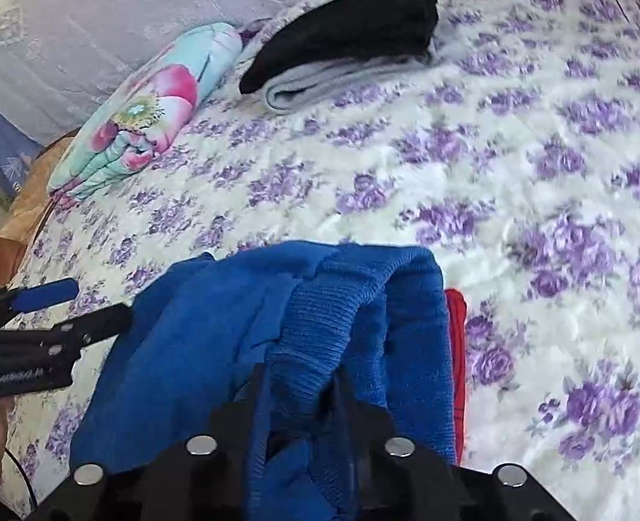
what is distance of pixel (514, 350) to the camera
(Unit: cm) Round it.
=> about 17 cm
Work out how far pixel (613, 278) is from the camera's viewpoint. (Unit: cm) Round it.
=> about 16 cm
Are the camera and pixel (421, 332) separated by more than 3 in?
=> yes
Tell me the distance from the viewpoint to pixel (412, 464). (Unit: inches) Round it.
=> about 3 in
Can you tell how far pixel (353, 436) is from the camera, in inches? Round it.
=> about 3 in
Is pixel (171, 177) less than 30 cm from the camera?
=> no
